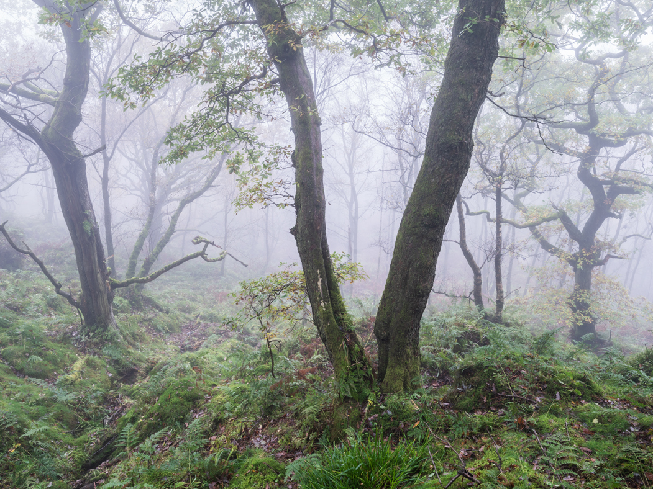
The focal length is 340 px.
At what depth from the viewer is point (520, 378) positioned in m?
3.75

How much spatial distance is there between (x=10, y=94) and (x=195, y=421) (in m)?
10.5

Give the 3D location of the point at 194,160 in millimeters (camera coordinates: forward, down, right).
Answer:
(22486, -5607, -8805)

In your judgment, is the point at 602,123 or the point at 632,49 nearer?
the point at 632,49

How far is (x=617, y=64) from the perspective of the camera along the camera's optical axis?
14604mm

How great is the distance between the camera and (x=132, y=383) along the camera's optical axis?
734cm

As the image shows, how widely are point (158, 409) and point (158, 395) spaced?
19.0 inches

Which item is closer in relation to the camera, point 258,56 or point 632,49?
point 258,56

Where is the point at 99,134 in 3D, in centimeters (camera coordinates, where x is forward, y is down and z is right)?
(1302, -423, -874)

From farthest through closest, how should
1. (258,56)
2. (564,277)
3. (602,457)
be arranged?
(564,277)
(258,56)
(602,457)

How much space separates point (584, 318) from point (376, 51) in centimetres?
1325

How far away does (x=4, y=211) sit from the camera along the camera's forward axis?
97.4 ft

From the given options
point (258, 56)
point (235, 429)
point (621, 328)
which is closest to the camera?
point (235, 429)

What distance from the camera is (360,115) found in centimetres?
1724

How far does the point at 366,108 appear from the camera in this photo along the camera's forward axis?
19461mm

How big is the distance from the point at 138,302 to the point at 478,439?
11728 millimetres

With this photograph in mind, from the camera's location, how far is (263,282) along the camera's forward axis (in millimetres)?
5047

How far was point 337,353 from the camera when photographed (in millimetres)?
3905

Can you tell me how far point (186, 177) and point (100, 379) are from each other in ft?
65.3

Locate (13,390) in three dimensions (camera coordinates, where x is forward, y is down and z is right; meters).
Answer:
(5.52, 2.38, -5.12)

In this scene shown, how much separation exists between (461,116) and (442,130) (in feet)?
0.79

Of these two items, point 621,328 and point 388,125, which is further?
point 621,328

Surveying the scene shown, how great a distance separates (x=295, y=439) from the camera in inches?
139
